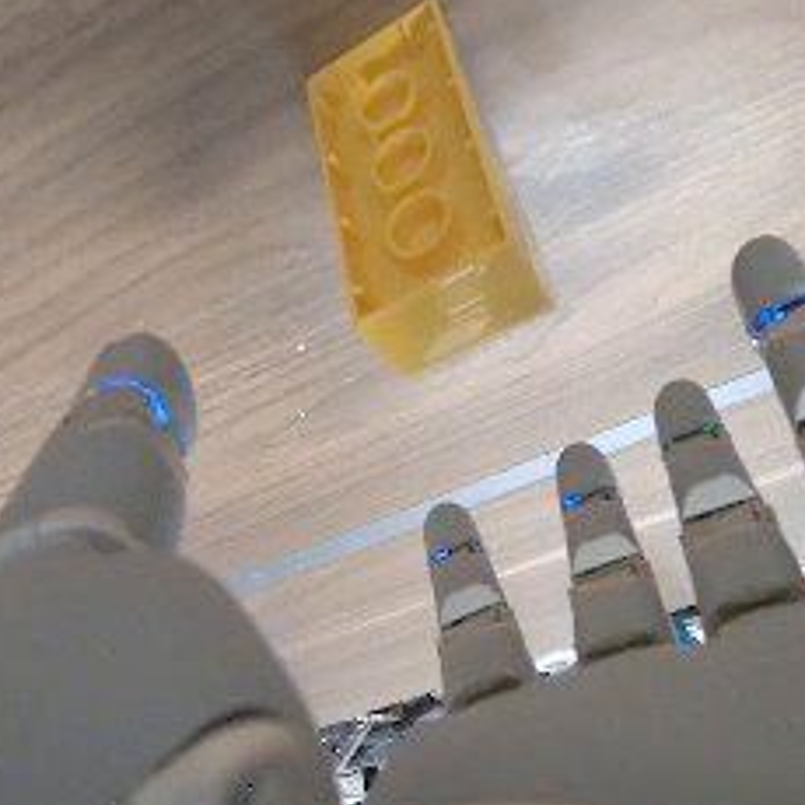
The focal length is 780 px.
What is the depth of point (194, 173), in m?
0.18
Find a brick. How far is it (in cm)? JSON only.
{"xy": [425, 183], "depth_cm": 14.4}
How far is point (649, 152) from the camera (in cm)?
20.4
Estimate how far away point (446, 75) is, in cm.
15.1
